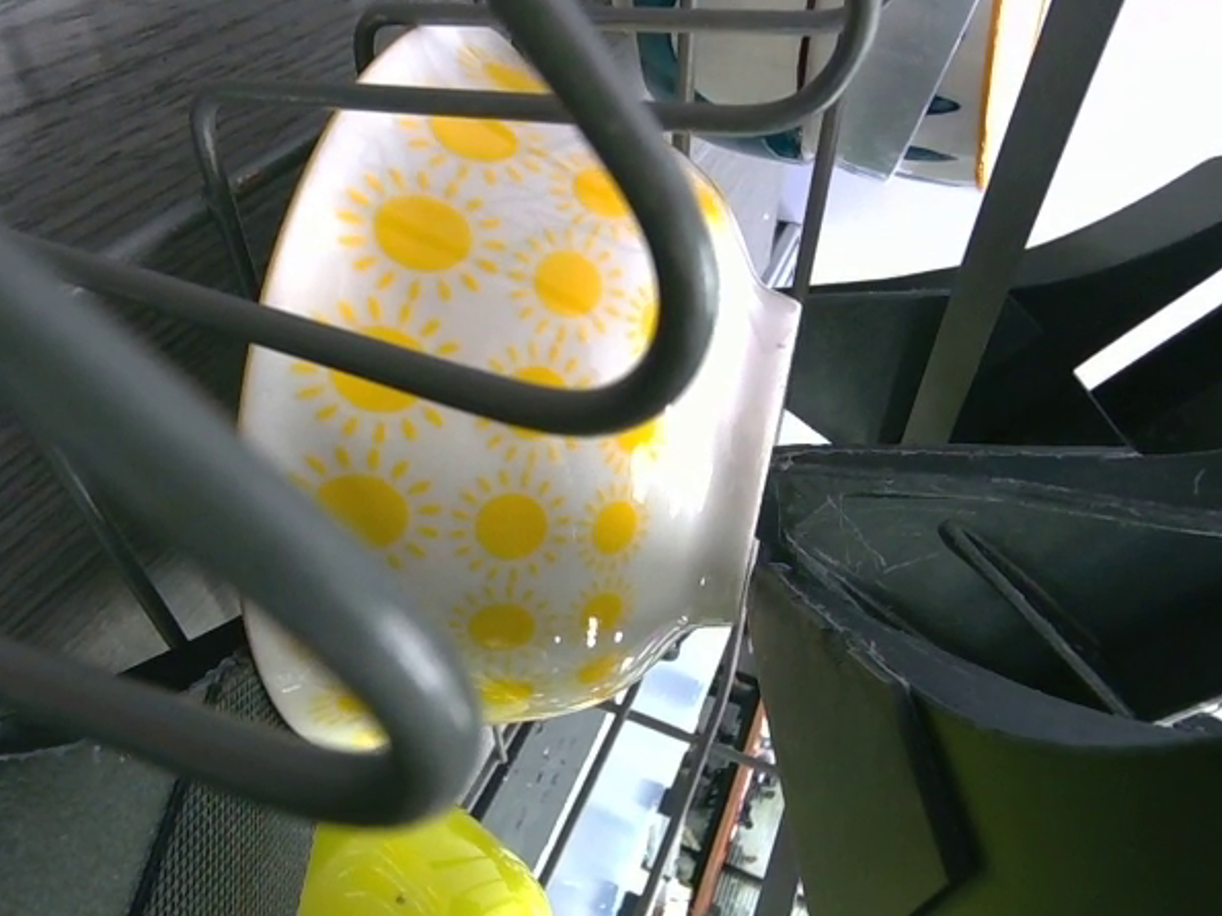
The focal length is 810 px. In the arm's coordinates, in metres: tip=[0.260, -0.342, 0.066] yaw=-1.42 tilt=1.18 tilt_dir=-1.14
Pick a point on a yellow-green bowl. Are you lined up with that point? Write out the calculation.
Yellow-green bowl: at (419, 900)
Spot straight below the gripper: (323, 499)
Error right in the picture ≈ -0.048 m (measured parallel to the ground, though from here the point appears right of the landing spot)
Error up in the picture ≈ -0.040 m
Picture right, in the arm's axes = (cos(yaw), sin(yaw)) = (cos(-1.42), sin(-1.42)) = (0.150, -0.989)
Picture up, in the arm's axes = (-sin(yaw), cos(yaw)) = (0.989, 0.150)
Move = error right × picture right + error up × picture up = -0.048 × (0.150, -0.989) + (-0.040) × (0.989, 0.150) = (-0.047, 0.041) m
Goal = tip + move = (0.260, -0.342) + (-0.047, 0.041) = (0.213, -0.301) m
Distance to move = √((-0.047)² + 0.041²) = 0.062 m
Lined up (within 0.02 m)? 0.062 ≥ 0.02, so no
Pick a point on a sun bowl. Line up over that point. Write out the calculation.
Sun bowl: at (512, 524)
Spot straight below the gripper: (323, 499)
Error right in the picture ≈ -0.036 m (measured parallel to the ground, though from here the point appears right of the landing spot)
Error up in the picture ≈ 0.040 m (measured parallel to the ground, though from here the point appears below the landing spot)
Picture right, in the arm's axes = (cos(yaw), sin(yaw)) = (cos(-1.42), sin(-1.42)) = (0.150, -0.989)
Picture up, in the arm's axes = (-sin(yaw), cos(yaw)) = (0.989, 0.150)
Move = error right × picture right + error up × picture up = -0.036 × (0.150, -0.989) + 0.040 × (0.989, 0.150) = (0.034, 0.042) m
Goal = tip + move = (0.260, -0.342) + (0.034, 0.042) = (0.294, -0.300) m
Distance to move = √(0.034² + 0.042²) = 0.054 m
Lined up already (within 0.02 m)? 0.054 ≥ 0.02, so no
